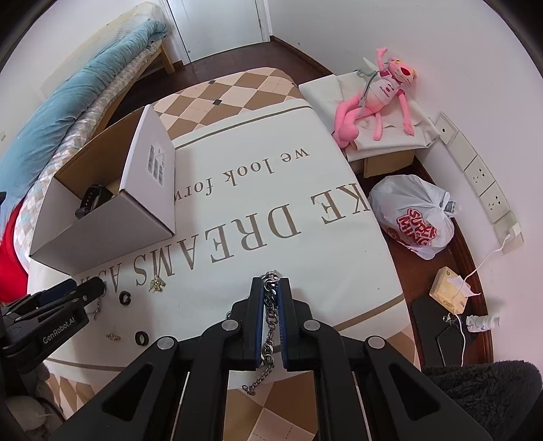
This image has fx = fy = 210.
[request] Please compare point (283, 211) and point (207, 326) and say which is nearer to the camera. Tell me briefly.
[reply] The closer one is point (207, 326).
[request] How far is it from point (138, 336) over to point (277, 55)? Use centimetres. Tell me briefly.
[reply] Straight line: 195.0 centimetres.
[request] depth from camera for point (225, 262)
Use centimetres. Tell me briefly.
[reply] Somewhere near 15.4 centimetres.
[request] From where this photo was taken, how far away is point (136, 263)? Use centimetres. Tell me briefly.
[reply] Approximately 16.4 centimetres.
[request] What distance is point (277, 55) from the camera at? Use centimetres. Tell me briefly.
[reply] About 129.4 centimetres from the camera.
